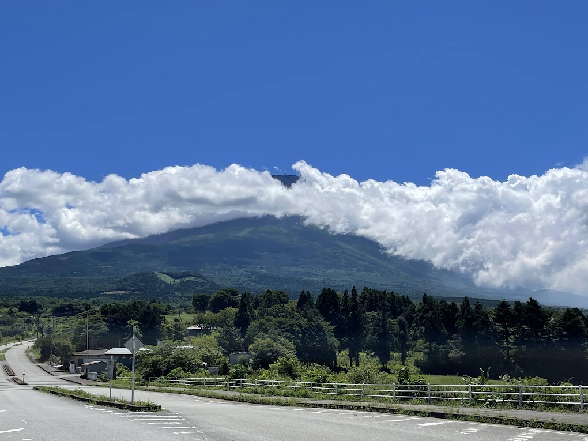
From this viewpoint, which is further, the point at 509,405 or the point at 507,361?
the point at 507,361

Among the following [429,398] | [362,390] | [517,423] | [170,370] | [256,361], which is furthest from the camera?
[256,361]

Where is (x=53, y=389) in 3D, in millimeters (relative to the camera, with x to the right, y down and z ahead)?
(-16179, 11420, 36312)

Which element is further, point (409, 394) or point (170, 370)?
point (170, 370)

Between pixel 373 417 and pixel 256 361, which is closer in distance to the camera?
pixel 373 417

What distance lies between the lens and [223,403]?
25125 millimetres

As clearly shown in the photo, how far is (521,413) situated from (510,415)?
79 centimetres

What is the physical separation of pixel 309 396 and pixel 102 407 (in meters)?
9.41

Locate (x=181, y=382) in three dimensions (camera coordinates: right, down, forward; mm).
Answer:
(-9057, 13085, 43531)

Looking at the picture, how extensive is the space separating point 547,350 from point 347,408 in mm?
60627

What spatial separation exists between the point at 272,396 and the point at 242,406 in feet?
15.0

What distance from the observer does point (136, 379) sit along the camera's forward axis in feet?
163

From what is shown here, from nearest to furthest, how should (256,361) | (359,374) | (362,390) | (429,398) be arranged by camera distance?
(429,398) → (362,390) → (359,374) → (256,361)

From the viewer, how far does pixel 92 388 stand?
147ft

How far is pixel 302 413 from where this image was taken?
17984mm

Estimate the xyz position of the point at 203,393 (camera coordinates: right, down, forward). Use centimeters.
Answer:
(-526, 1009, 3144)

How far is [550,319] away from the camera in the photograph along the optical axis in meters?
73.9

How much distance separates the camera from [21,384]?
194ft

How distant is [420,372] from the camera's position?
79.7m

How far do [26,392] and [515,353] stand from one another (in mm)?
62412

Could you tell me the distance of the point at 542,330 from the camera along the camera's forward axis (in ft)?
244

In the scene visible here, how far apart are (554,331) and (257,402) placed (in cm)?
5925

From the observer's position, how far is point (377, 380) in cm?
4488
